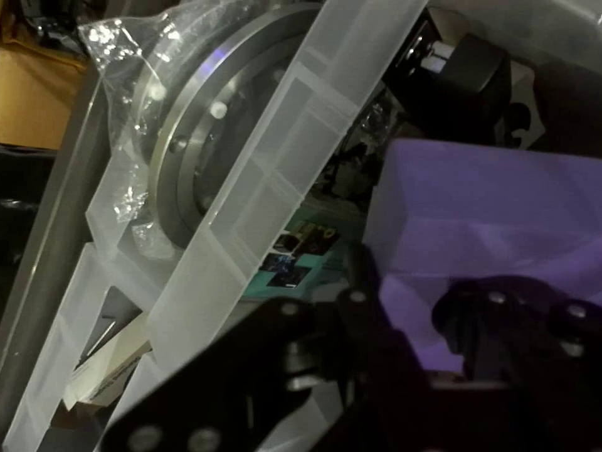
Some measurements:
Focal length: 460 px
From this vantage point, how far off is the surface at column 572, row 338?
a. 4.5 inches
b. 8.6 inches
a
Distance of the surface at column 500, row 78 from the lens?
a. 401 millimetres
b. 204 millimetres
b
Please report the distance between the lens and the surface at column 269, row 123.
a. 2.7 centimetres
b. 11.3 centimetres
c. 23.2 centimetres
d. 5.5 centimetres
c
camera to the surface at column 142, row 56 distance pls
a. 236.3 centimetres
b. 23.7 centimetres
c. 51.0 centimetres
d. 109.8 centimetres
b
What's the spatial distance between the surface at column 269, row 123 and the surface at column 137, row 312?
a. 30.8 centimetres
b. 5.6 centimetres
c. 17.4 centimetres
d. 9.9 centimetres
a
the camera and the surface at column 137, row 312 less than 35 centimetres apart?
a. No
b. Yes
a
